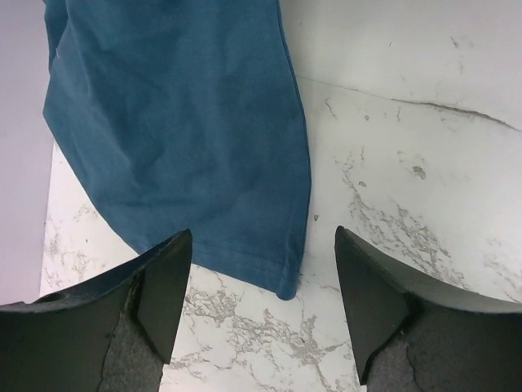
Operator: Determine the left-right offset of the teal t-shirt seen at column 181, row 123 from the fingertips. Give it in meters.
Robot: left: 0.049
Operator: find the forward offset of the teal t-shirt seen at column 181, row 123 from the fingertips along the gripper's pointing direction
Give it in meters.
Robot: 0.074
